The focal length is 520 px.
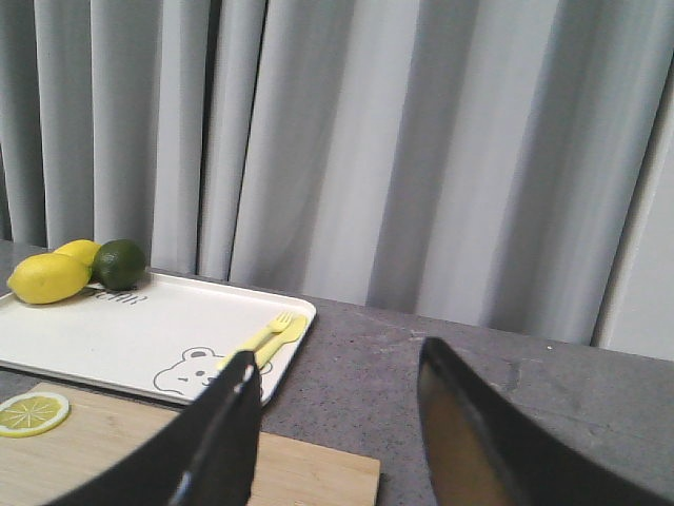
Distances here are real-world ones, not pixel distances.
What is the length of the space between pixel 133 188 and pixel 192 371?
392 mm

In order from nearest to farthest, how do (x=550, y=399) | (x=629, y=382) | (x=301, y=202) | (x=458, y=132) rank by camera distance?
(x=550, y=399) → (x=629, y=382) → (x=458, y=132) → (x=301, y=202)

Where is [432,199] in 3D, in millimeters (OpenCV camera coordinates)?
(146, -61, 768)

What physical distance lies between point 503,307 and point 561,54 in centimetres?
35.3

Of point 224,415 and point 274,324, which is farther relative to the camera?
point 274,324

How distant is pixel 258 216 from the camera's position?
77.4cm

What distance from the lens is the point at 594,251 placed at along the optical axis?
0.709 m

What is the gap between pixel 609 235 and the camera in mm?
699

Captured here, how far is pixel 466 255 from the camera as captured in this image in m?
0.762

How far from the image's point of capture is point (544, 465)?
0.068 m

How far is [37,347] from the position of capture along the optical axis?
0.566 metres

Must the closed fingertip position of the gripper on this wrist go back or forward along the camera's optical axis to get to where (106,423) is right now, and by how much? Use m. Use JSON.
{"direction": "forward", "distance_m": 0.330}

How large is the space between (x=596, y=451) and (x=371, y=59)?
0.538 m

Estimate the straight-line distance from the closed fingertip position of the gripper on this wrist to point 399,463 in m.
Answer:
0.388

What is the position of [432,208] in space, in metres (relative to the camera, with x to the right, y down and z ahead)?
(0.147, -0.049, 0.772)

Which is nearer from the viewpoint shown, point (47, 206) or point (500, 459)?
point (500, 459)

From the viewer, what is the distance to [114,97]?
30.17 inches

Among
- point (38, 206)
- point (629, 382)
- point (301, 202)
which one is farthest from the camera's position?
point (38, 206)

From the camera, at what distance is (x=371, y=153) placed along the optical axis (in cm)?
73.6

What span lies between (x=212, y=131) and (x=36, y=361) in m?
0.378

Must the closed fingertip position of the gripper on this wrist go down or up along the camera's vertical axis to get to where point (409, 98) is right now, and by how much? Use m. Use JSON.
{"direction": "up", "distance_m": 0.223}

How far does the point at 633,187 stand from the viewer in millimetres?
683

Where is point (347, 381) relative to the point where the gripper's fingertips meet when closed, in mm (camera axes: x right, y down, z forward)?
(12, 124, 463)

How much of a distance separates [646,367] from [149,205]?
0.766 metres

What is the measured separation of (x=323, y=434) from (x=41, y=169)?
66.7 cm

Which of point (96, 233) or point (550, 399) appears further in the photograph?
point (96, 233)

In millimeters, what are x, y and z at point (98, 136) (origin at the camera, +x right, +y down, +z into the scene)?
(-351, -156, 779)
